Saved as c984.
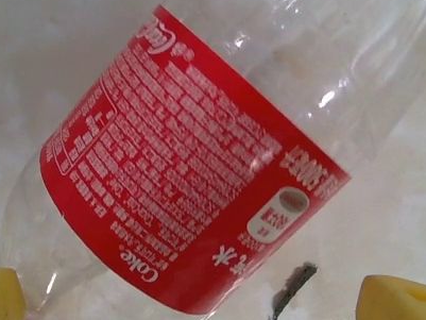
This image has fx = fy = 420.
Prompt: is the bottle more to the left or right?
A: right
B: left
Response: A

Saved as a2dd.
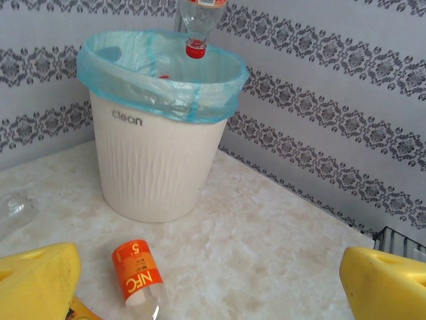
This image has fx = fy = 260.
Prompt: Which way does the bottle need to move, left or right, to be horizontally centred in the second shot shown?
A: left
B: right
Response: B

